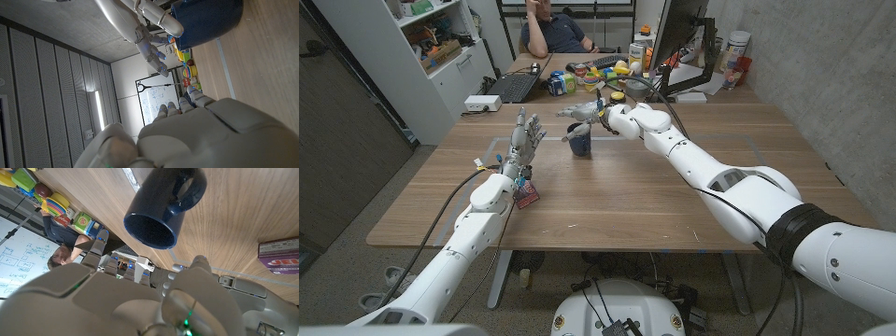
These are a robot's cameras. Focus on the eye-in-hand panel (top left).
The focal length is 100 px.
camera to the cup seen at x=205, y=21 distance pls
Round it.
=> 0.17 meters
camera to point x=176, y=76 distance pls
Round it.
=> 2.00 meters
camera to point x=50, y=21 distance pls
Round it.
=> 1.15 meters
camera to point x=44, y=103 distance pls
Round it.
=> 1.16 meters
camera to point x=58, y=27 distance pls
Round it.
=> 1.24 meters
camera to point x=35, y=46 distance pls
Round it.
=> 1.20 meters
